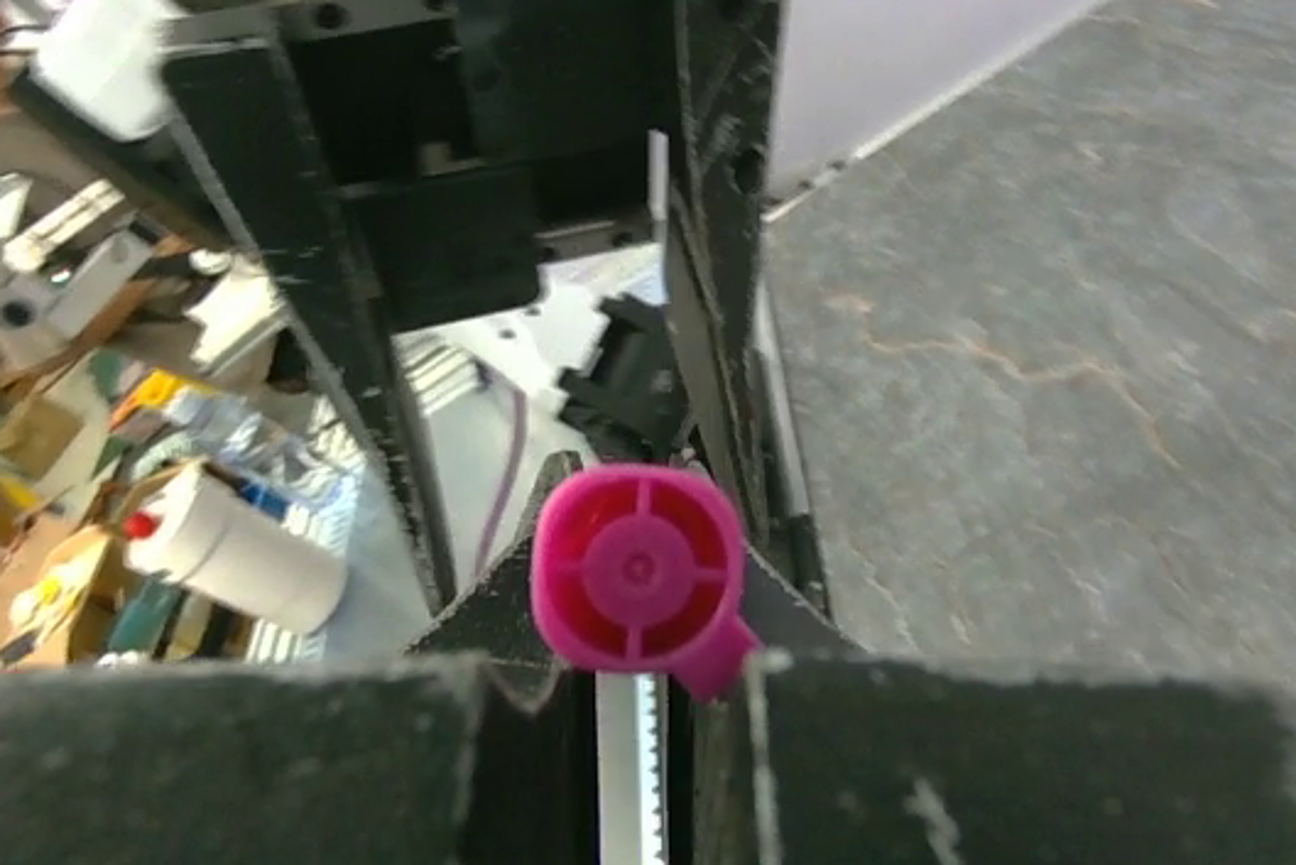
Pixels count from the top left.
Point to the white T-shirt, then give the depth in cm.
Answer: There isn't a white T-shirt in this view.
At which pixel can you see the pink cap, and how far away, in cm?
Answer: (640, 569), 7 cm
